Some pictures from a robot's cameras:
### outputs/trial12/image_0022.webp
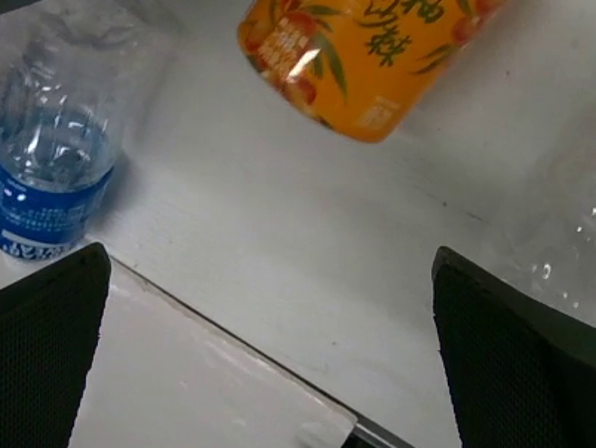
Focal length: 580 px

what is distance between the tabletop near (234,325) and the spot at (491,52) Roughly 0.227 m in a straight line.
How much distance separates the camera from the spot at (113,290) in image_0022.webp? The spot at (113,290) in image_0022.webp sits about 0.396 m away.
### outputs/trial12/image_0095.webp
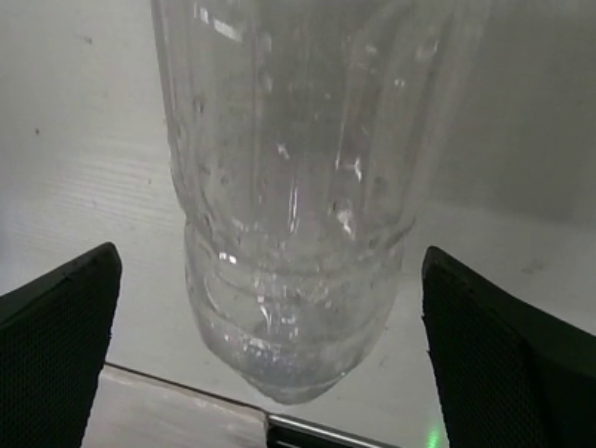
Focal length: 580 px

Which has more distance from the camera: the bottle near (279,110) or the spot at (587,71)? The bottle near (279,110).
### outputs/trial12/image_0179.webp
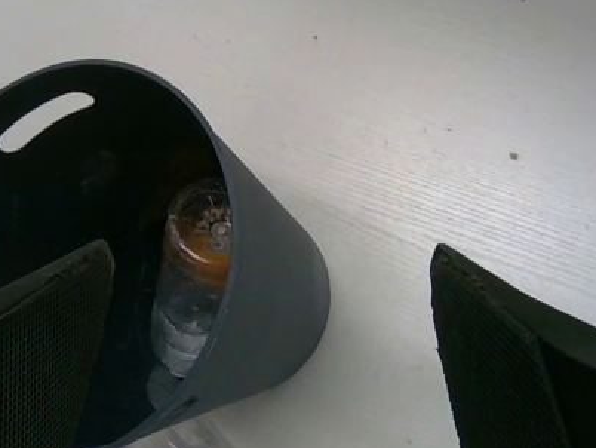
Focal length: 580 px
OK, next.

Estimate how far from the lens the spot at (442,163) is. Looks like 0.473 m.
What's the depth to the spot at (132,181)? The camera is 0.395 m from the spot at (132,181).
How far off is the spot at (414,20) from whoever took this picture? 0.507 m, roughly.
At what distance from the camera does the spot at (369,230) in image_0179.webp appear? Its depth is about 0.478 m.
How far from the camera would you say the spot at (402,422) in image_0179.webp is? It's roughly 0.441 m from the lens.
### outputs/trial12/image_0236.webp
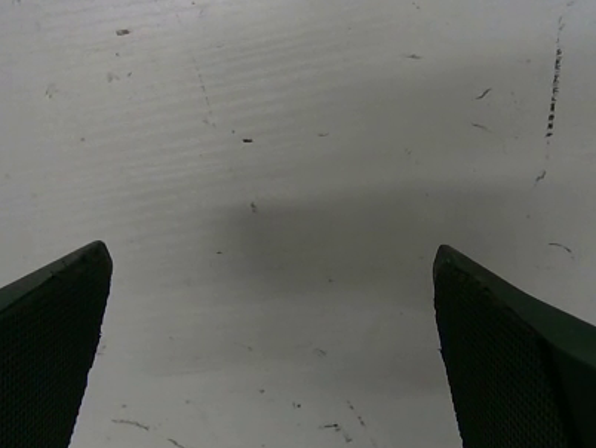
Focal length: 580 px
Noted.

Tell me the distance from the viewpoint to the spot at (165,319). Looks like 0.229 m.
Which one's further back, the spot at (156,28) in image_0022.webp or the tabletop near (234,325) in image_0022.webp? The tabletop near (234,325) in image_0022.webp lies farther out.
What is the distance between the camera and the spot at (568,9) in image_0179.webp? Approximately 0.471 m.
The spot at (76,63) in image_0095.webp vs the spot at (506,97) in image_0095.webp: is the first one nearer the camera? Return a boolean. False
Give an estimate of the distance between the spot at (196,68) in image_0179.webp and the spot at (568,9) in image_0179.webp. roughly 0.337 m
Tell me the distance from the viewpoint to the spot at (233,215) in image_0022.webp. The spot at (233,215) in image_0022.webp sits about 0.315 m away.
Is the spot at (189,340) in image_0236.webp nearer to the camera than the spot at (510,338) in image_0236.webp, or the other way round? the spot at (510,338) in image_0236.webp
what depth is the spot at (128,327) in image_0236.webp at The depth is 0.231 m.
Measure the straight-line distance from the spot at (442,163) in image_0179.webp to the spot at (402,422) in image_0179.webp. Just about 0.203 m.
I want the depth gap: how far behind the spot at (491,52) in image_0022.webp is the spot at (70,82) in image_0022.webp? 0.105 m.
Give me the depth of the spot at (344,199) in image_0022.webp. Around 0.274 m.
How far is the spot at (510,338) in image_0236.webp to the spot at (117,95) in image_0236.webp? That's roughly 0.151 m.
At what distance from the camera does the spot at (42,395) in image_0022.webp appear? Depth: 0.113 m.
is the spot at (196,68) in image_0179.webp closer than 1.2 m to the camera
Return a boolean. True
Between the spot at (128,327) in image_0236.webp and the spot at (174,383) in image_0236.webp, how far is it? Straight line: 0.031 m.
